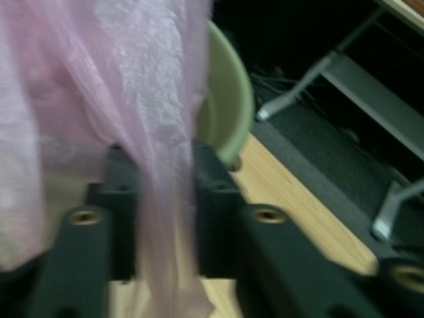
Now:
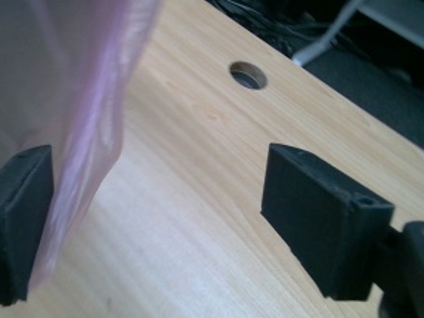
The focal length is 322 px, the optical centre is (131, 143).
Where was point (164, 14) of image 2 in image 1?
hidden
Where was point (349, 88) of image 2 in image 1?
[307, 142]
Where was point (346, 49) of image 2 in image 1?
[309, 106]
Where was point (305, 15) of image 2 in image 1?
[276, 69]
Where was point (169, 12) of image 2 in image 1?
hidden
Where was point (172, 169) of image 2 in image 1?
hidden
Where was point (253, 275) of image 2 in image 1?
out of view
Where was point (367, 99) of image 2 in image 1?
[321, 154]
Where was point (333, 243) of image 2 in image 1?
on the gripper
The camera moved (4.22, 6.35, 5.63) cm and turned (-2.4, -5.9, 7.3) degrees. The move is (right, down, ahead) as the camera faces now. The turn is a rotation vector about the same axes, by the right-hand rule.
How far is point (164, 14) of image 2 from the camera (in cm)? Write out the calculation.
Match in image 1: hidden, so can't triangulate
Depth ≈ 42.4 cm
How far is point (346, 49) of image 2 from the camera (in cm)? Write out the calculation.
Match in image 1: (309, 106)
Lens distortion: small
Without the rotation = (309, 106) rotated by (2.4, 5.9, -7.3) degrees = (349, 63)
Shift in y = 63 − 49 = 14 px
Pixels from centre = 63 − 143 = -80 px
Depth = (focal length × move down − pixels from centre × move ahead) ÷ shift = (322 × 6.35 − (-80) × 5.63) ÷ 14 = (2044.7 − (-450.4)) ÷ 14 = 2495.1 ÷ 14 = 178.2 cm
